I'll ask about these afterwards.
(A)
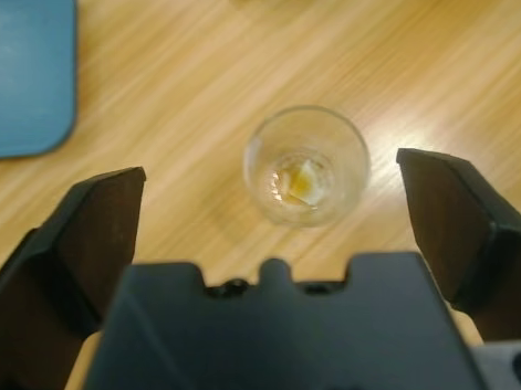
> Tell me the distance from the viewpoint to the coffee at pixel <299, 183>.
26.3 cm
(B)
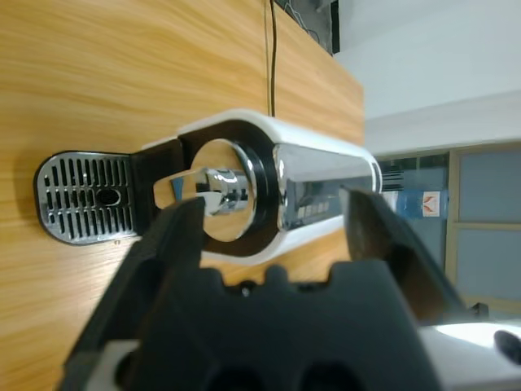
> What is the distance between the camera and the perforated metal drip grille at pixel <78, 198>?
21.0 cm
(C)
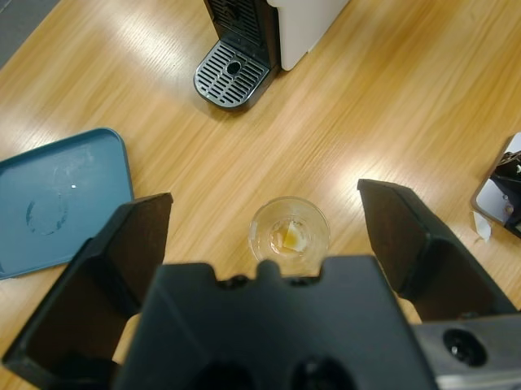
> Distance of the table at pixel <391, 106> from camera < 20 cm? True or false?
false
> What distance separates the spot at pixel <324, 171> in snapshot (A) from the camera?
26.3 cm
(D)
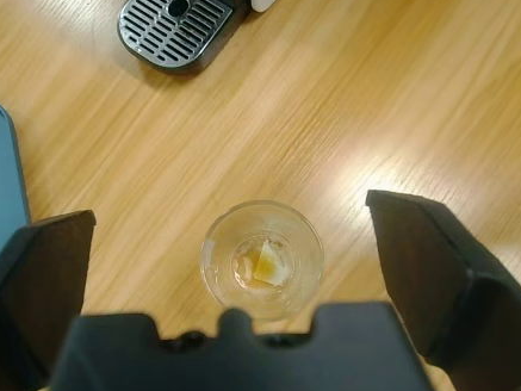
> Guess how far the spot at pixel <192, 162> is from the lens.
30.0 cm
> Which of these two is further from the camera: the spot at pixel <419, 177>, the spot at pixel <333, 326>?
the spot at pixel <419, 177>
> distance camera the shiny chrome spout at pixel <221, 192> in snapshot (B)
13.7 cm
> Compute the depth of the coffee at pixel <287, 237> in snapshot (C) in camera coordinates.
28.9 cm
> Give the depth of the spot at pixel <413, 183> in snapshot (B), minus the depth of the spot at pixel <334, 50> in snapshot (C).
198.4 cm
